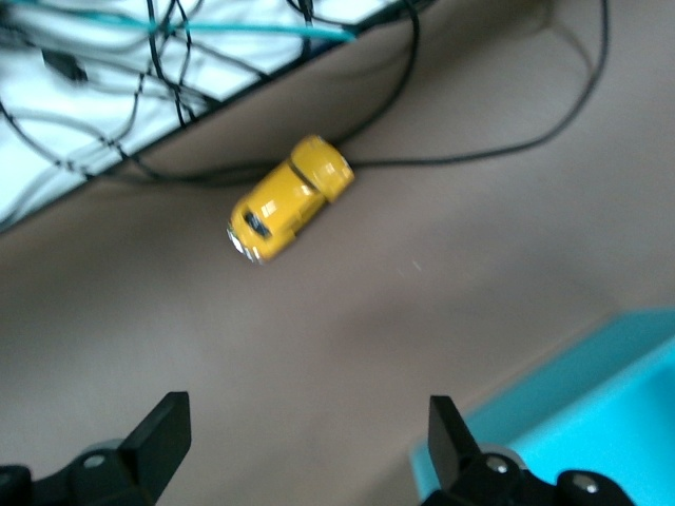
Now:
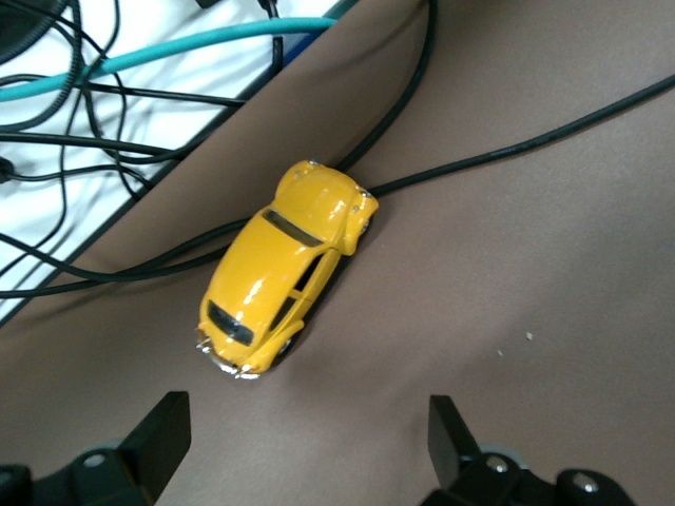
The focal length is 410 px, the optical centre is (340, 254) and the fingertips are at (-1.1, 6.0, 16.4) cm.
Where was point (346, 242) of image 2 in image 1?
[331, 194]
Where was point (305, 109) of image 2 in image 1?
[317, 96]
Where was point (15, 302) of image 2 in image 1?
[83, 179]
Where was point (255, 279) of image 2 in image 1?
[278, 202]
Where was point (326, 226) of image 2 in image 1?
[322, 181]
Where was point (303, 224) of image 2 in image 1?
[310, 176]
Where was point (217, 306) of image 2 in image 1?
[252, 213]
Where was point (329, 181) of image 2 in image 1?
[327, 152]
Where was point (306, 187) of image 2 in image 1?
[314, 153]
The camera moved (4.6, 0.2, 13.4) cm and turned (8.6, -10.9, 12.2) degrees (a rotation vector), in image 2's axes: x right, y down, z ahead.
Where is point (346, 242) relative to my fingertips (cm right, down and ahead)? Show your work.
In image 1: (331, 194)
Lens distortion: small
With the camera's turn undone = (331, 194) rotated by (-8.6, 10.9, -12.2) degrees = (403, 250)
Parallax in x = 403 − 346 = 57 px
Pixels from centre = 403 − 340 = 63 px
Depth = (focal length × move right − pixels from centre × move ahead) ÷ parallax = (410 × 4.6 − 63 × 13.4) ÷ 57 = (1886 − 844.2) ÷ 57 = 1041.8 ÷ 57 = 18.3 cm
Right of the camera = (x − centre x) × depth ÷ focal length = (346 − 340) × 18.3 ÷ 410 = 0.3 cm
Down from the camera = (y − centre y) × depth ÷ focal length = (242 − 254) × 18.3 ÷ 410 = -0.5 cm
From the fingertips = (right, down, depth) − fingertips = (0.3, -0.5, 18.3) − (-1.1, 6.0, 16.4) = (1.4, -6.5, 1.9) cm
Would closing now pinch that exact spot? no
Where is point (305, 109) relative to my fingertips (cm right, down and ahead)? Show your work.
In image 1: (317, 96)
Lens distortion: small
With the camera's turn undone = (317, 96) rotated by (-8.6, 10.9, -12.2) degrees = (369, 163)
Parallax in x = 369 − 305 = 64 px
Pixels from centre = 369 − 340 = 29 px
Depth = (focal length × move right − pixels from centre × move ahead) ÷ parallax = (410 × 4.6 − 29 × 13.4) ÷ 64 = (1886 − 388.6) ÷ 64 = 1497.4 ÷ 64 = 23.4 cm
Right of the camera = (x − centre x) × depth ÷ focal length = (305 − 340) × 23.4 ÷ 410 = -2.0 cm
Down from the camera = (y − centre y) × depth ÷ focal length = (109 − 254) × 23.4 ÷ 410 = -8.3 cm
From the fingertips = (right, down, depth) − fingertips = (-2.0, -8.3, 23.4) − (-1.1, 6.0, 16.4) = (-0.9, -14.3, 7.0) cm
Would closing now pinch that exact spot? no
